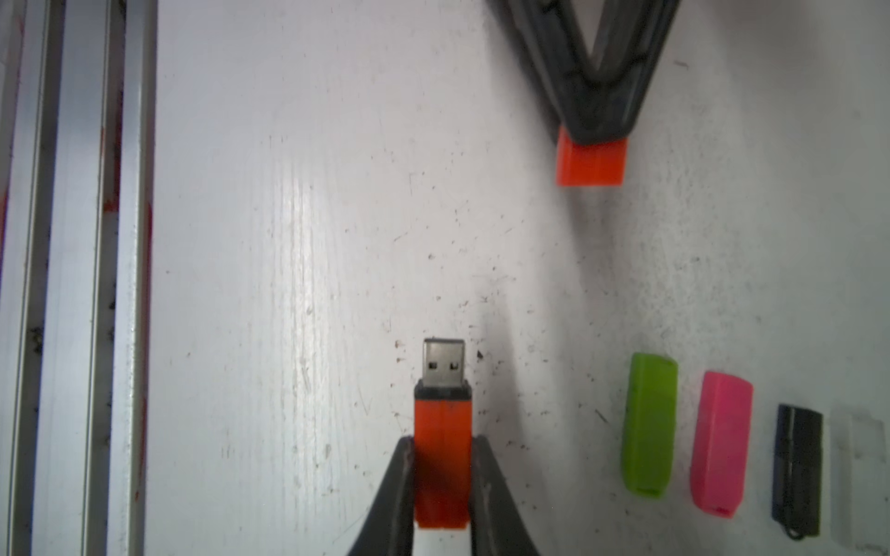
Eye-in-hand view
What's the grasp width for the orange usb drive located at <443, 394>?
approximately 1.7 centimeters
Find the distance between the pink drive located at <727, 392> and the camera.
approximately 14.7 centimeters
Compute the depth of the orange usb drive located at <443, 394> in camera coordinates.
approximately 9.2 centimeters
